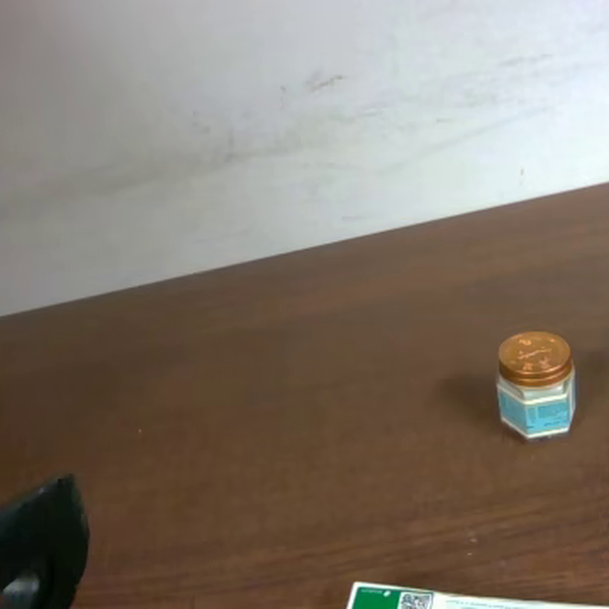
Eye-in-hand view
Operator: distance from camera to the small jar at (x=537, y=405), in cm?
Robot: approx. 30.3cm
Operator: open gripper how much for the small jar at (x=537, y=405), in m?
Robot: approx. 0.041m
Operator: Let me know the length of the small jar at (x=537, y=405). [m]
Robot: approx. 0.061m
